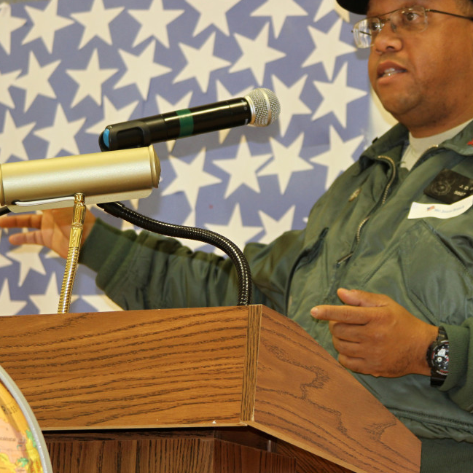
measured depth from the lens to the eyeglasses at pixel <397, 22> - 209.9 cm
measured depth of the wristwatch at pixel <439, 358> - 152.2 cm
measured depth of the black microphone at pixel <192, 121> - 149.2 cm
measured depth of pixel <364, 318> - 135.0 cm
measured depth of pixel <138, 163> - 136.5 cm
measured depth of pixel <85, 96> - 261.9 cm
